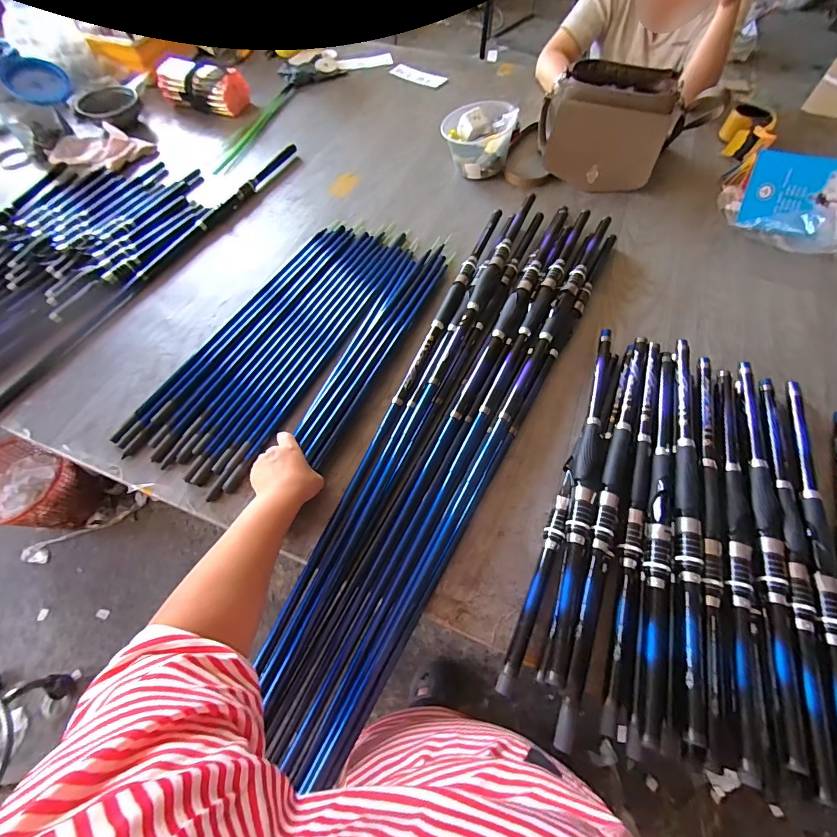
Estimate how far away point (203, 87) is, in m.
1.014
